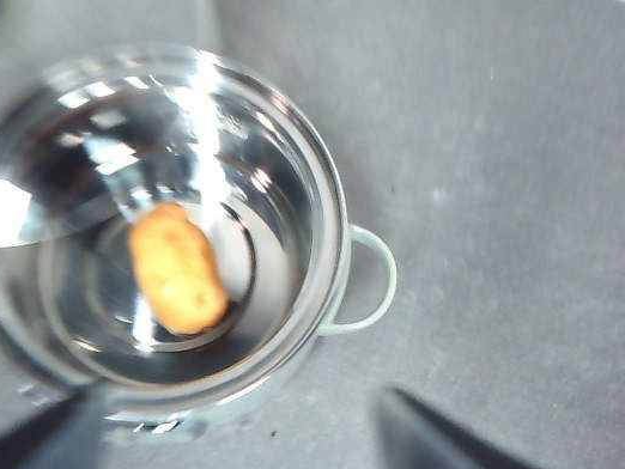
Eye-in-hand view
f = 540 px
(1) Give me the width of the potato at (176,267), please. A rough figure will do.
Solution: About 5 centimetres.
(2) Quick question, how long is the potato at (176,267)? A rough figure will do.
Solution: Around 9 centimetres long.
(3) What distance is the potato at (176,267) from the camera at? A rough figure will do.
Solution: 35 centimetres.
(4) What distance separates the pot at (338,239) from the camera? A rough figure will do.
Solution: About 33 centimetres.
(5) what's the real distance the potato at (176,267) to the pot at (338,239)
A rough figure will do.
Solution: I get 10 centimetres.
